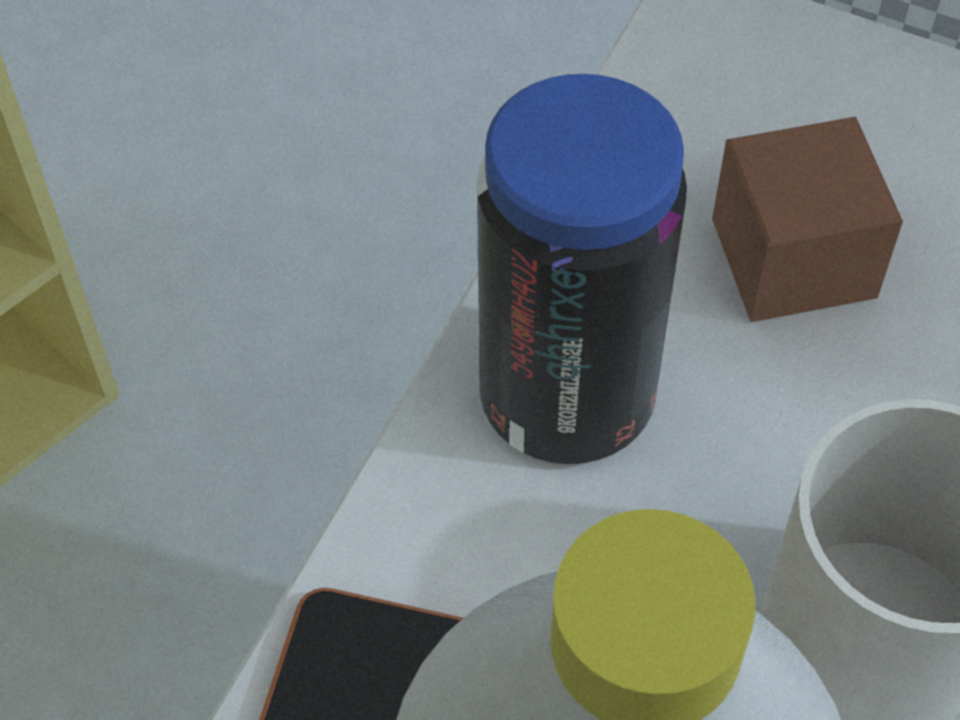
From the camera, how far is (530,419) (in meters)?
0.596

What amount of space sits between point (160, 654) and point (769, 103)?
97.8 centimetres

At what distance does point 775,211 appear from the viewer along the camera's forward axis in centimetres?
62.1

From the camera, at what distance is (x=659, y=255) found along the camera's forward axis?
1.726 ft

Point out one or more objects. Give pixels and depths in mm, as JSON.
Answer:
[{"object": "cube", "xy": [805, 218], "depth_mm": 619}]

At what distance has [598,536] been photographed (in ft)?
0.849

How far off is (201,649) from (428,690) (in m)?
1.249

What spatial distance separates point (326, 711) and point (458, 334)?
161 mm

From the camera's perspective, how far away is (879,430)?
1.749 ft

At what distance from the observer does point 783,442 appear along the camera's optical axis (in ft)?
2.058

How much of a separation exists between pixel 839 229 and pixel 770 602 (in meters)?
0.144

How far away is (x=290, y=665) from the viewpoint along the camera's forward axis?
0.572 meters

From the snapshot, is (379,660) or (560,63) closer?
(379,660)

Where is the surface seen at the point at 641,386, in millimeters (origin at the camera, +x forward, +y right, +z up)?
(590, 56, -9)

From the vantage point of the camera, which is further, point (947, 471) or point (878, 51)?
point (878, 51)

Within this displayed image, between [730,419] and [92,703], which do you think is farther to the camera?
[92,703]

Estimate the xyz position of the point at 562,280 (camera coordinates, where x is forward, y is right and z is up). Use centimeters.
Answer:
(52.1, 2.5, 2.4)

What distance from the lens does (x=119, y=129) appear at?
185.8 centimetres
